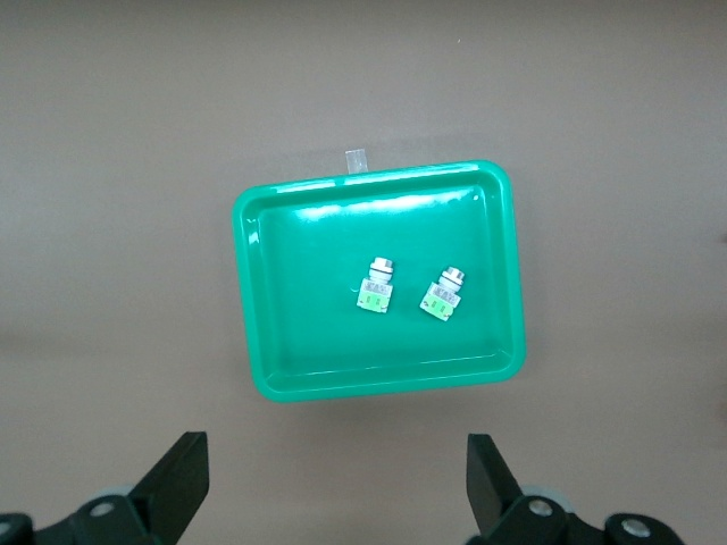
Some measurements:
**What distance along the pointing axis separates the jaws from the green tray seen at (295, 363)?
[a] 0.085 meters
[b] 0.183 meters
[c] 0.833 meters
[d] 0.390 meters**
[d]

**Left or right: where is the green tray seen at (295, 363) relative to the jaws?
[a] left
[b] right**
[a]

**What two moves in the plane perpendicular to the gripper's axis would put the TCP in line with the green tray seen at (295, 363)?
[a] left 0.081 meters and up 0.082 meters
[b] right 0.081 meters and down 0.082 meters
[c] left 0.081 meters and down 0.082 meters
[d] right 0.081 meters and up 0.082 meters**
[c]

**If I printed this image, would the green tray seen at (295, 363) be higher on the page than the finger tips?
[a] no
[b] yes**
[b]

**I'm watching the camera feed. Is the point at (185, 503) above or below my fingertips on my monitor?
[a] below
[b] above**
[a]

